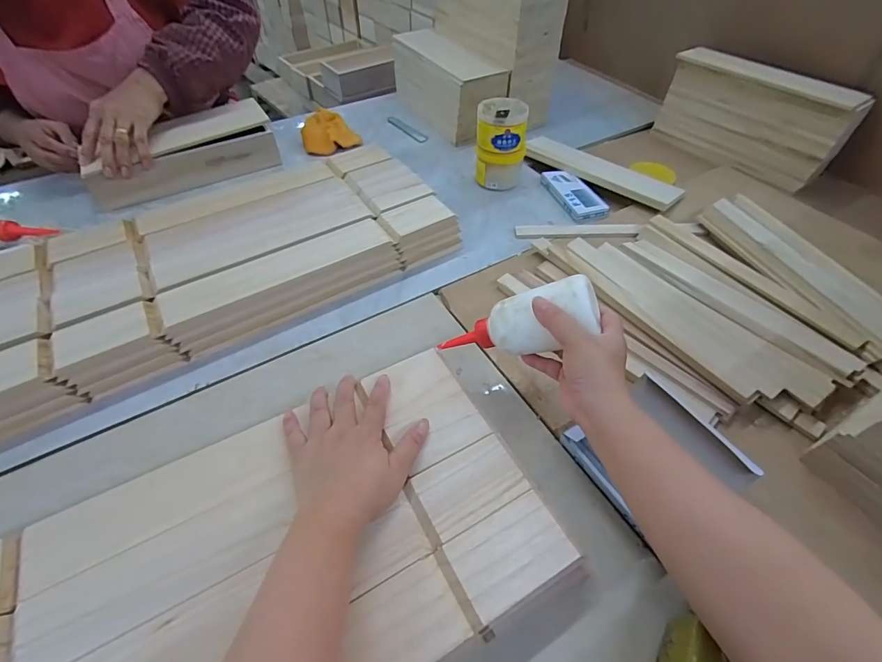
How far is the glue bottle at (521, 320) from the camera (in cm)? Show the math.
Edges: (437, 348), (595, 295)
Physical size ≈ 15.7 cm
Size in the image = √((595 - 437)² + (348 - 295)²) = 167 px
Focal length ≈ 420 px
Depth = focal length × physical size / size in the image = 420 × 15.7 / 167 = 39.5 cm
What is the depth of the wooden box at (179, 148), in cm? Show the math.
Edges: (84, 183), (270, 130)
Physical size ≈ 31.5 cm
Size in the image = √((270 - 84)² + (183 - 130)²) = 193 px
Depth = focal length × physical size / size in the image = 420 × 31.5 / 193 = 68.5 cm
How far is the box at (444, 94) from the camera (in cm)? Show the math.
Edges: (393, 37), (481, 101)
Physical size ≈ 22.1 cm
Size in the image = √((481 - 393)² + (101 - 37)²) = 109 px
Depth = focal length × physical size / size in the image = 420 × 22.1 / 109 = 85.2 cm
